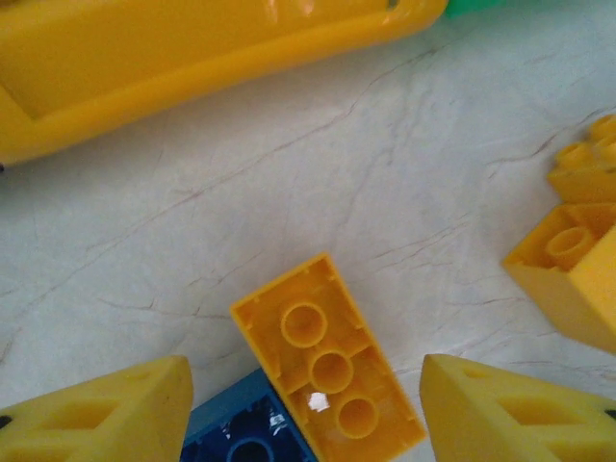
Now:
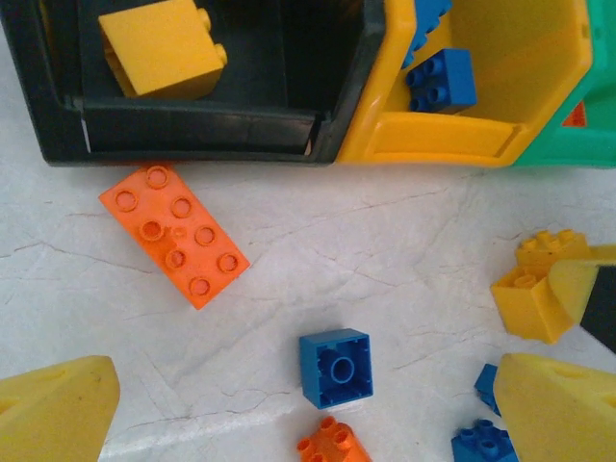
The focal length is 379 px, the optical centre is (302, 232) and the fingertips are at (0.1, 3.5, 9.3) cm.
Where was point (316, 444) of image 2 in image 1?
out of view
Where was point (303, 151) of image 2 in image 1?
out of view
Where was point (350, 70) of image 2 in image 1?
out of view
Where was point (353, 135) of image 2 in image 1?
out of view
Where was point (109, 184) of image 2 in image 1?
out of view
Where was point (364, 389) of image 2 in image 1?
out of view
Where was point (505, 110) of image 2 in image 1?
out of view
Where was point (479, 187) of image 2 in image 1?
[433, 77]
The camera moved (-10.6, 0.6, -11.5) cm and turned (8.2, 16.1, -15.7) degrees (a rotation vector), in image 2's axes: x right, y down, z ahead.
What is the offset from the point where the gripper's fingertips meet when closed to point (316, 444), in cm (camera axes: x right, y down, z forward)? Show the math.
Match in image 1: out of view, so can't triangulate
Depth ≈ 19.5 cm
Right of the camera = (x − centre x) × depth / focal length = (316 − 302) × 19.5 / 379 = 0.7 cm
Down from the camera = (y − centre y) × depth / focal length = (444 − 232) × 19.5 / 379 = 10.9 cm
From the fingertips = (right, down, depth) − fingertips = (0.7, 10.9, 19.5) − (0.1, 3.5, 9.3) = (0.6, 7.4, 10.2) cm
Would closing now pinch that exact spot? no
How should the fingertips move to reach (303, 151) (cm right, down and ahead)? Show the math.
Match in image 1: out of view, so can't triangulate
Depth ≈ 17.3 cm
Right of the camera = (x − centre x) × depth / focal length = (303 − 302) × 17.3 / 379 = 0.0 cm
Down from the camera = (y − centre y) × depth / focal length = (151 − 232) × 17.3 / 379 = -3.7 cm
From the fingertips = (right, down, depth) − fingertips = (0.0, -3.7, 17.3) − (0.1, 3.5, 9.3) = (-0.1, -7.2, 8.0) cm
Would closing now pinch that exact spot? no
